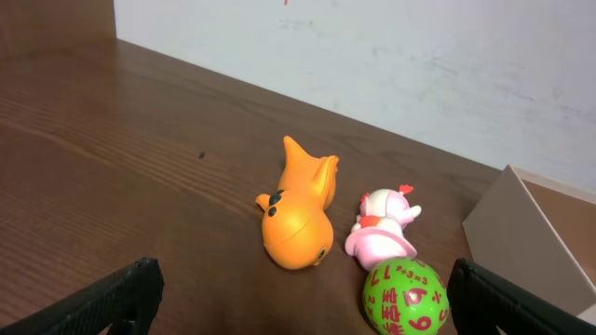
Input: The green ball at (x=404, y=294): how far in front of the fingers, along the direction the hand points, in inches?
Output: About 3.4 inches
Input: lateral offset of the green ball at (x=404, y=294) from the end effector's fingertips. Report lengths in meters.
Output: Right 0.078 meters
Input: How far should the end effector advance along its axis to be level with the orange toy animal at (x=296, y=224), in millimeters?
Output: About 136 millimeters
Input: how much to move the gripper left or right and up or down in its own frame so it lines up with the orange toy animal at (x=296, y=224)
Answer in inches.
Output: Left 0.1 inches, down 3.2 inches
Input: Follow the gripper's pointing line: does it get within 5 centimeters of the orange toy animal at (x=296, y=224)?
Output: No
